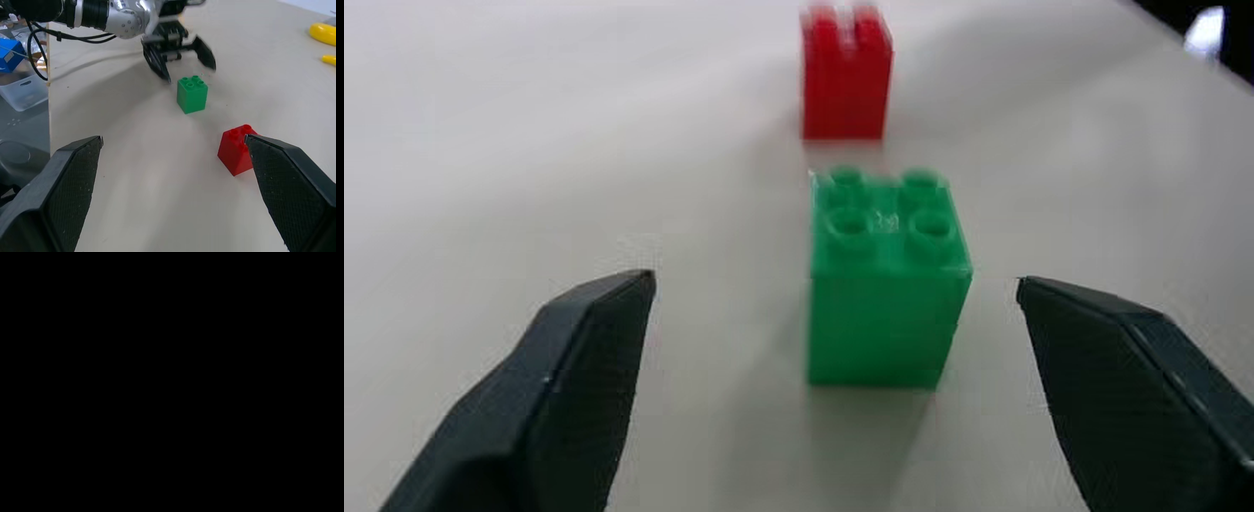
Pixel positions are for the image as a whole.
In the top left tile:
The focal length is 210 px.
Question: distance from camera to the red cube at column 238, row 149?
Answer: That's 7.4 in.

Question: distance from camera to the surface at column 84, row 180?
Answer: That's 3.1 in.

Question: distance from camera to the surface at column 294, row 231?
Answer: That's 2.6 in.

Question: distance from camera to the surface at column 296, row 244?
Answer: That's 2.6 in.

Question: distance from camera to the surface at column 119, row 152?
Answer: That's 9.2 in.

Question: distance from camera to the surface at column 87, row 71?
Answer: That's 14.7 in.

